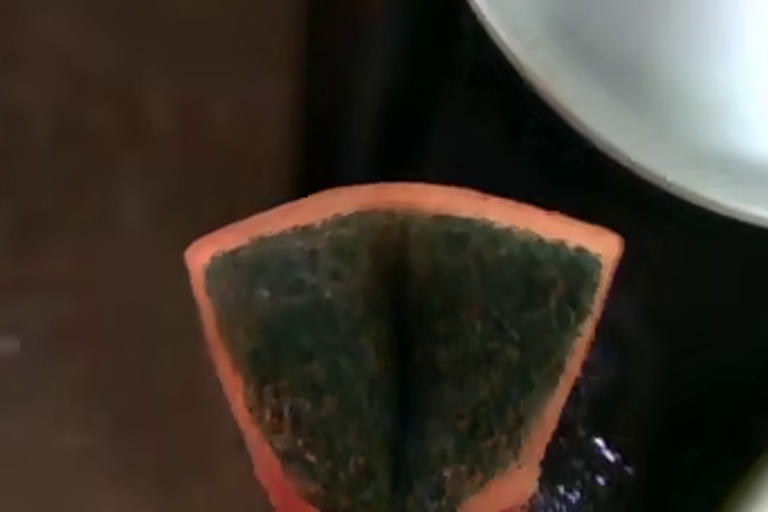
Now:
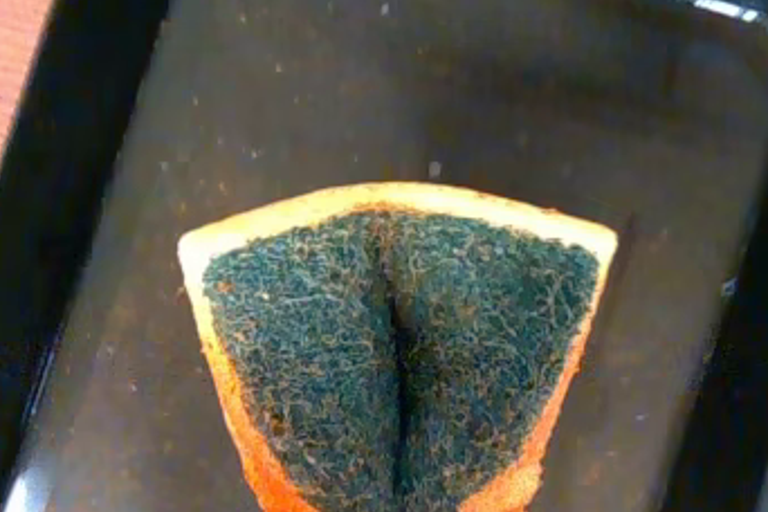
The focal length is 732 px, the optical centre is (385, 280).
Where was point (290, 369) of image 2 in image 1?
moved
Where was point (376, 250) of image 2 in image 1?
moved
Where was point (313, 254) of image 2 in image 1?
moved
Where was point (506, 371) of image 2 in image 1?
moved
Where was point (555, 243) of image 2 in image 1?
moved
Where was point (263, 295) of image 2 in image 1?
moved
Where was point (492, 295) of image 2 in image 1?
moved
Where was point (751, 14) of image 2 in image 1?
out of view
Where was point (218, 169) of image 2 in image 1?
out of view
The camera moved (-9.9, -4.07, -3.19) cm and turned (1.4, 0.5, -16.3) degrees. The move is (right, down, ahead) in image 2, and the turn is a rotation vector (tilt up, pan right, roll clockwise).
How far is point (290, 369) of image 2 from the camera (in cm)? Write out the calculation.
Match in image 1: it moved, so can't triangulate
Depth ≈ 8.3 cm
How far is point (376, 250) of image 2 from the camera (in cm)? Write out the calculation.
Match in image 1: it moved, so can't triangulate
Depth ≈ 8.9 cm
